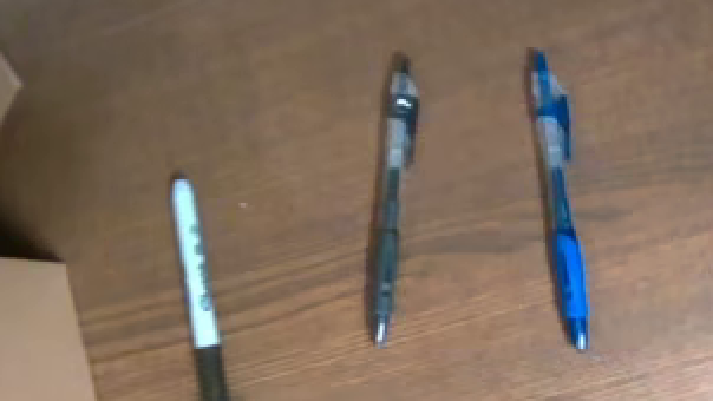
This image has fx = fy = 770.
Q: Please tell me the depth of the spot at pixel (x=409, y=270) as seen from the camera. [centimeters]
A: 38
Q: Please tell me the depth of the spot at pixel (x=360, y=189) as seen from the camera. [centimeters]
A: 39
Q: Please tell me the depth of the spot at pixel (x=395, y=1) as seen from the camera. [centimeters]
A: 40
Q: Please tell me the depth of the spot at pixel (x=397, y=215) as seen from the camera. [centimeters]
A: 38
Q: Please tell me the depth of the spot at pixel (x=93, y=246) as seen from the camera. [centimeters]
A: 42
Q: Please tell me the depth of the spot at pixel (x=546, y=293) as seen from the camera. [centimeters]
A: 37
